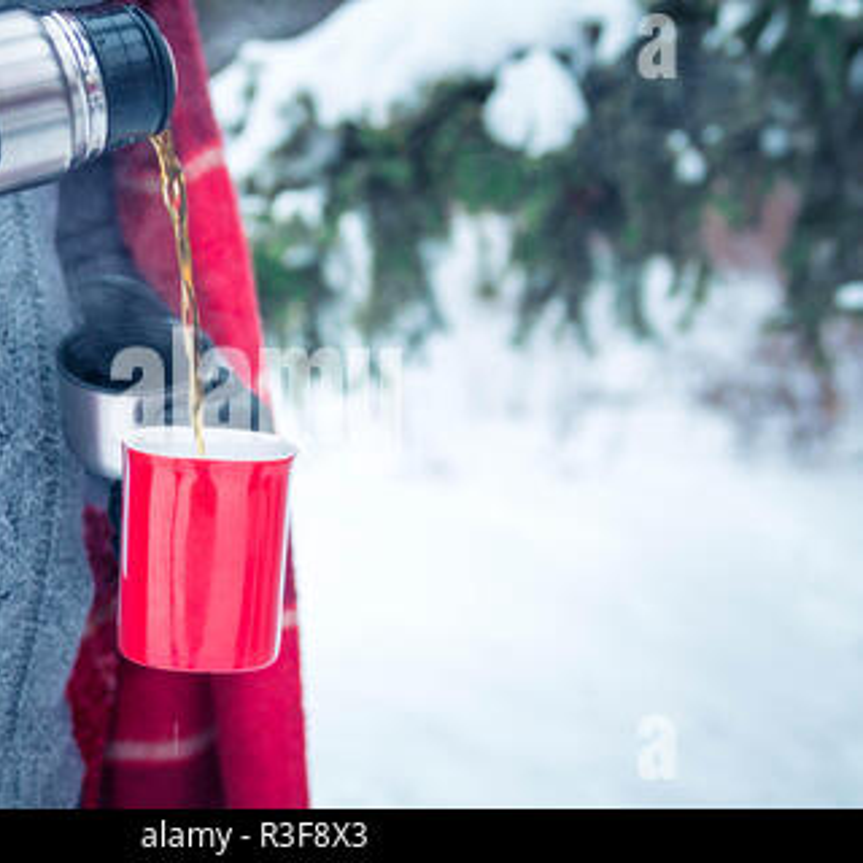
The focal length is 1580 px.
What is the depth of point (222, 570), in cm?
69.0
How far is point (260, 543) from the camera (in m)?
0.692
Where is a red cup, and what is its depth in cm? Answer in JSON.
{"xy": [203, 548], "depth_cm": 68.5}
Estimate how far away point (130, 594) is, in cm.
70.6
